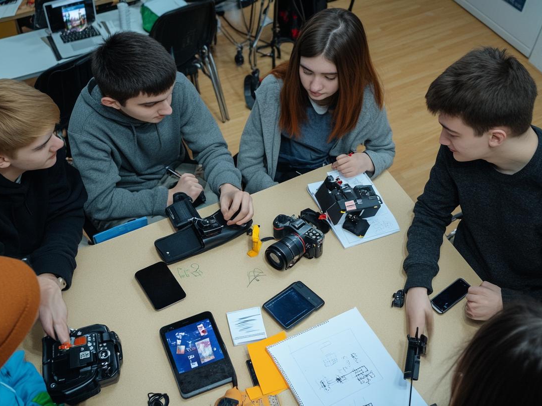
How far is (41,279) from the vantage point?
1.37 metres

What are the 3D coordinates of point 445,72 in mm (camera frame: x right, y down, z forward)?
(503, -378, 1405)

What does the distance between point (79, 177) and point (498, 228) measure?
142cm

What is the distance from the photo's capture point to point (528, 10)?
3453mm

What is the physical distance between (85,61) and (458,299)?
1.85 meters

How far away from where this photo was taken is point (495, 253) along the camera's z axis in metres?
1.59

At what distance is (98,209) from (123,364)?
687mm

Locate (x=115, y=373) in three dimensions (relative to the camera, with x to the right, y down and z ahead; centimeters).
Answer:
(-39, 43, 121)

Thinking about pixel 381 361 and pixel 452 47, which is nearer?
pixel 381 361

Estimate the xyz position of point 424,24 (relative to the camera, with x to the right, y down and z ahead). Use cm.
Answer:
(126, -146, 397)

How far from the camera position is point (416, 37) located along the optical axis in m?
3.86

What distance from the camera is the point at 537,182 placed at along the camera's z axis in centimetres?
136

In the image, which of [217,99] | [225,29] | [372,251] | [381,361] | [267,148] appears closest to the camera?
[381,361]

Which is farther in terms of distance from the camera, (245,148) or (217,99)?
(217,99)

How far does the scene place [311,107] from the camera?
190cm

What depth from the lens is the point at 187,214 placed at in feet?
5.24

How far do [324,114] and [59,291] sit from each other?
44.9 inches

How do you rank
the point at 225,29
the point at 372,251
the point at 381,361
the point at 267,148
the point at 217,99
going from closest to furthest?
the point at 381,361
the point at 372,251
the point at 267,148
the point at 217,99
the point at 225,29

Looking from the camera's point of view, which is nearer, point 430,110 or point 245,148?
point 430,110

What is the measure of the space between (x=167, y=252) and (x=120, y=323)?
10.0 inches

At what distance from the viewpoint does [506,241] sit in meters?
1.54

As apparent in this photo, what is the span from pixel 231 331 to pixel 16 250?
77 cm

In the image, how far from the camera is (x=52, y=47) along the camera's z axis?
8.89 feet
